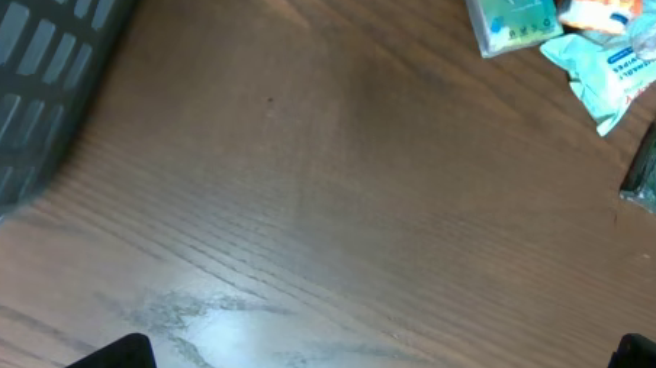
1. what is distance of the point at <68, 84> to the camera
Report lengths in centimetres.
26.8
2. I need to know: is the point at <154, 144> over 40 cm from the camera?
no
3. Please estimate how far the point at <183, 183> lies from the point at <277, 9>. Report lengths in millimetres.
131
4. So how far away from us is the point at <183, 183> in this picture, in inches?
12.6
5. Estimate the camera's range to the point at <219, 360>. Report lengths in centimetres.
32.1
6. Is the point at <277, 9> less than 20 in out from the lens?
yes
